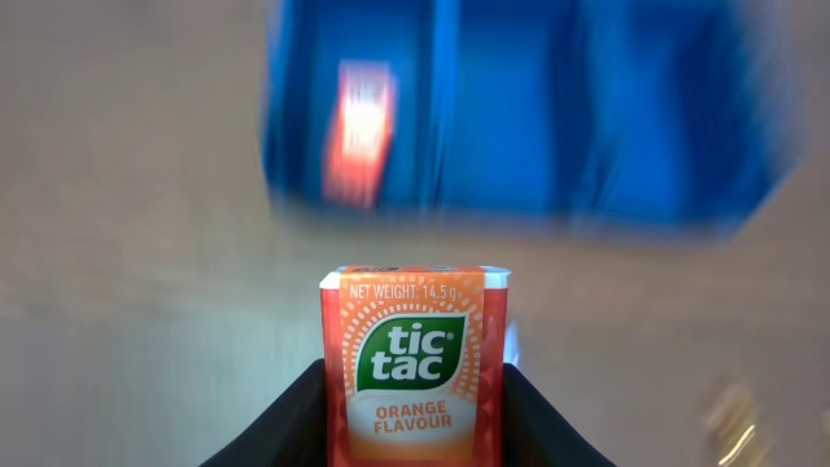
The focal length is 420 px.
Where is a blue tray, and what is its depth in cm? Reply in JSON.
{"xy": [580, 116], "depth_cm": 31.7}
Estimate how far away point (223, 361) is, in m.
0.26
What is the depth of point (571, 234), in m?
0.30
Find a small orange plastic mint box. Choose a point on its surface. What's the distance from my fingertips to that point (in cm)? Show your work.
Where the fingertips would meet: at (406, 390), depth: about 9.6 cm
Small orange plastic mint box: at (413, 318), depth: about 7.5 cm
Ahead = object depth - fingertip depth = 7.5 - 9.6 = -2.1 cm
Right of the fingertips: about 0.1 cm
Down from the fingertips: about -2.1 cm
Distance = sqrt(ahead^2 + right^2 + down^2) = sqrt((-2.1)^2 + 0.1^2 + (-2.1)^2) = 3.0 cm
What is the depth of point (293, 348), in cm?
26.9
